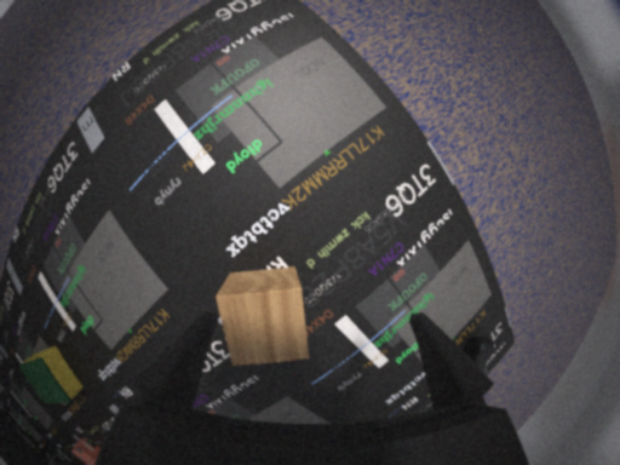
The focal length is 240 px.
point 196,127 left-right relation to gripper:
left
fingertip aim correction toward the charger:
right 17.4 cm / down 11.3 cm
the charger camera depth:
18.5 cm
fingers closest to the cube at 263,316 or point 231,205:
the cube at 263,316
axial distance tip to point 128,338:
2.6 cm
EE vertical move in image to aim at point 128,338:
down
fingers-to-point 196,127 vertical offset, gripper frame:
up 8.2 cm
